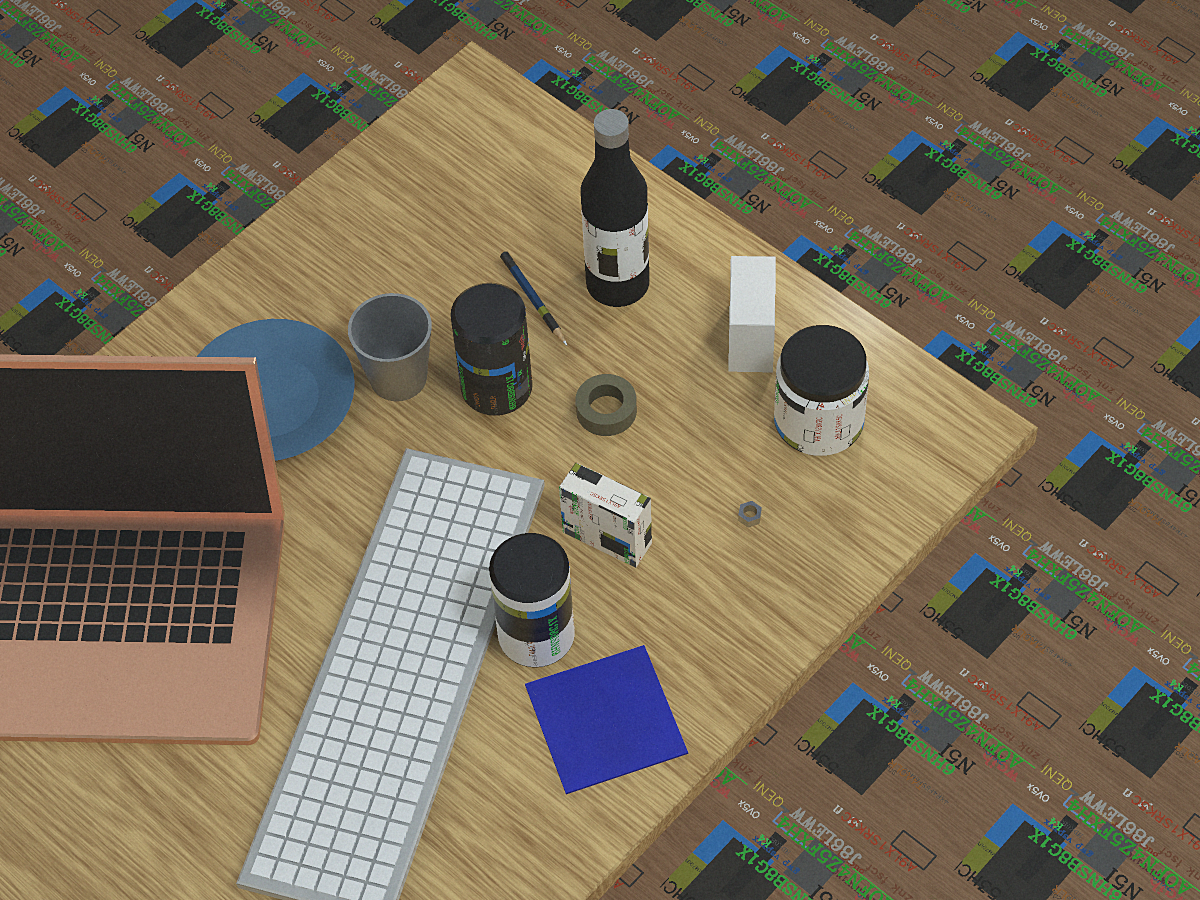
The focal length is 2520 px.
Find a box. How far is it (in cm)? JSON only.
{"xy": [752, 314], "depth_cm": 225.6}
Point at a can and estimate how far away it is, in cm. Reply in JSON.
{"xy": [492, 348], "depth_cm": 220.3}
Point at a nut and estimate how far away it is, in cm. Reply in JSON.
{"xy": [747, 508], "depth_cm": 223.0}
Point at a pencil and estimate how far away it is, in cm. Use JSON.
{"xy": [532, 295], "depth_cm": 235.8}
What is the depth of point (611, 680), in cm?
214.4
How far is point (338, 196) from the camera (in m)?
2.440
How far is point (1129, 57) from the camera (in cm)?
354.6
